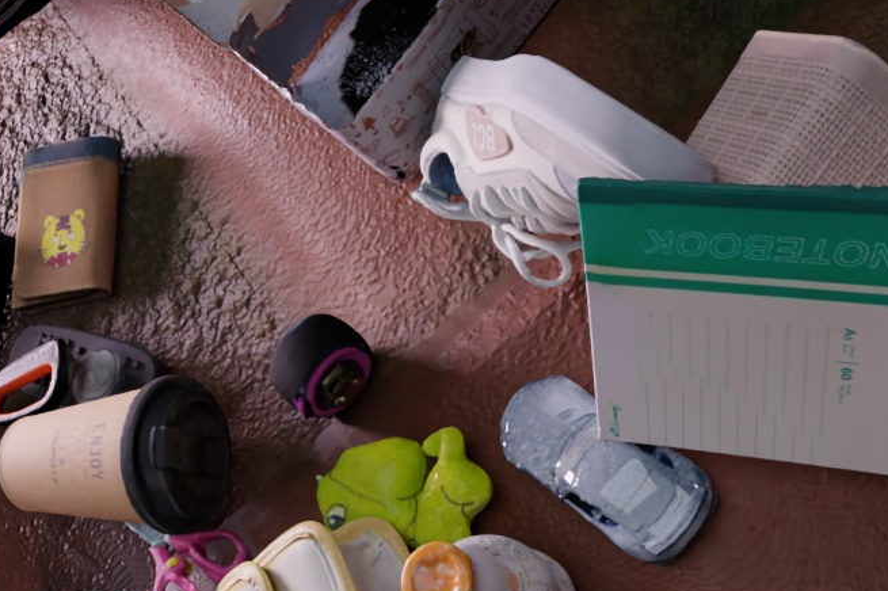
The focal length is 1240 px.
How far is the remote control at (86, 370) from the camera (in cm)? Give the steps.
Edges: (8, 360), (158, 361)
Real span across the line of sight ≈ 9.9 cm
Apparent span = √((158 - 8)² + (361 - 360)²) = 150 px
Distance from the camera = focal length · real span / apparent span = 1240 · 9.9 / 150 = 81.8 cm
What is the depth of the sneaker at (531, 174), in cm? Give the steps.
Edges: (413, 197), (713, 168)
Real span across the line of sight ≈ 14.9 cm
Apparent span = √((713 - 413)² + (197 - 168)²) = 301 px
Distance from the camera = focal length · real span / apparent span = 1240 · 14.9 / 301 = 61.4 cm
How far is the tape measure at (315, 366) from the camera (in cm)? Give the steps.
Edges: (355, 330), (285, 400)
Real span across the line of sight ≈ 5.7 cm
Apparent span = √((355 - 285)² + (400 - 330)²) = 99 px
Distance from the camera = focal length · real span / apparent span = 1240 · 5.7 / 99 = 71.4 cm
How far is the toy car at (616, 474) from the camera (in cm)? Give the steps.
Edges: (507, 404), (698, 532)
Real span across the line of sight ≈ 11.5 cm
Apparent span = √((698 - 507)² + (532 - 404)²) = 230 px
Distance from the camera = focal length · real span / apparent span = 1240 · 11.5 / 230 = 62.0 cm
